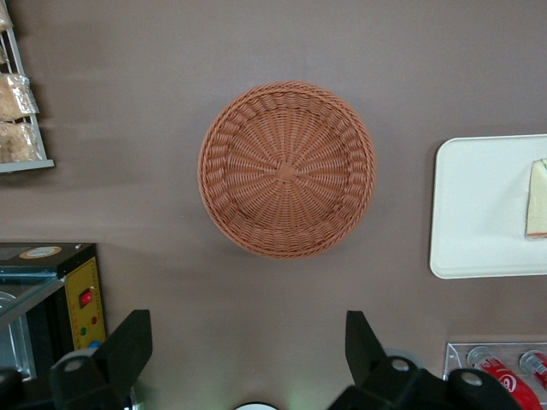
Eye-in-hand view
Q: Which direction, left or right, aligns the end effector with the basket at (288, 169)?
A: right
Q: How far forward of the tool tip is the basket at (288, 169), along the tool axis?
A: 44 cm
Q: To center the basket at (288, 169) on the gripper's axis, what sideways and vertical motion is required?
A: right 4 cm, then up 5 cm
